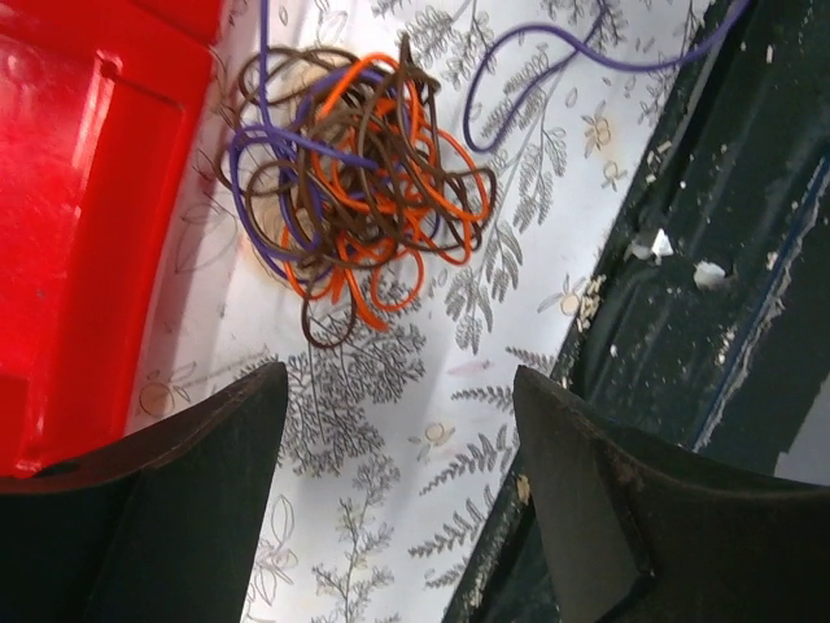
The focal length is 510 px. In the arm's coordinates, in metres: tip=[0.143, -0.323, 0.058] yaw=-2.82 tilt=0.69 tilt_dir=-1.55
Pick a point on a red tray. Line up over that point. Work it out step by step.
Red tray: at (105, 78)
Going straight down, the gripper lands at: (376, 342)
Error right in the image ≈ -0.067 m
Error up in the image ≈ 0.076 m
Image right, in the arm's axes = (cos(yaw), sin(yaw)) = (cos(-2.82), sin(-2.82)) = (-0.949, -0.316)
Image up, in the arm's axes = (-sin(yaw), cos(yaw)) = (0.316, -0.949)
Move = error right * image right + error up * image up = -0.067 * (-0.949, -0.316) + 0.076 * (0.316, -0.949) = (0.088, -0.051) m
Target = tip + move = (0.143, -0.323) + (0.088, -0.051) = (0.231, -0.374) m
Distance to move = sqrt(0.088^2 + (-0.051)^2) = 0.102 m
Already lined up (within 0.02 m)? 0.102 >= 0.02, so no
